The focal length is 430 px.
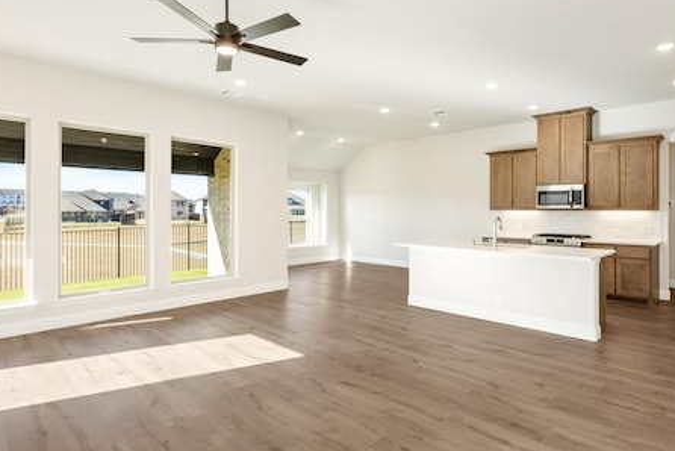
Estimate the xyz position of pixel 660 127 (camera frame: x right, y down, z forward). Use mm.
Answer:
(4894, -1481, 6240)

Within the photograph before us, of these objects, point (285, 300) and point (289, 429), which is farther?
point (285, 300)

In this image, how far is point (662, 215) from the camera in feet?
20.5

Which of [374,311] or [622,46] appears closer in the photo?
[622,46]

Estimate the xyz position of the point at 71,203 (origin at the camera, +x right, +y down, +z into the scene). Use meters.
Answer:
(-3.24, -0.28, 5.36)

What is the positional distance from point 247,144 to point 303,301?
2.63 metres

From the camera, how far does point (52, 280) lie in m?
5.06

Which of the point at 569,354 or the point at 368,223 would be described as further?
the point at 368,223

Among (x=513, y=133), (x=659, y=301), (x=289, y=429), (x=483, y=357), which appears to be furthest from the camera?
(x=513, y=133)

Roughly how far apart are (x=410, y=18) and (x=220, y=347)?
141 inches

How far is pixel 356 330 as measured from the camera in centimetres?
492

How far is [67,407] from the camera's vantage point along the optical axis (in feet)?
10.4

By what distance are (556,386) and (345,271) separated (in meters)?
6.27

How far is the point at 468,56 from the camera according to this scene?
14.5 feet

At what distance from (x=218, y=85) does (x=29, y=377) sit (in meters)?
3.81

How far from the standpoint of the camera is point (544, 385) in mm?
3370

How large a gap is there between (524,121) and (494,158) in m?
0.90

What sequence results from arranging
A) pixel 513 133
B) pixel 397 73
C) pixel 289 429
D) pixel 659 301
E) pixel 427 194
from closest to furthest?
1. pixel 289 429
2. pixel 397 73
3. pixel 659 301
4. pixel 513 133
5. pixel 427 194

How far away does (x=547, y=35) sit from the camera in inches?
152

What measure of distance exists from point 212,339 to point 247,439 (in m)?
2.11

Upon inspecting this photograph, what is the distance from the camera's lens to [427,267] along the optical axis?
19.3 ft

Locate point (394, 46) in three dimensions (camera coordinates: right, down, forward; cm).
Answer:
(57, -179, 416)

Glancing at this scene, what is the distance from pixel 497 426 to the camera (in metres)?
2.79
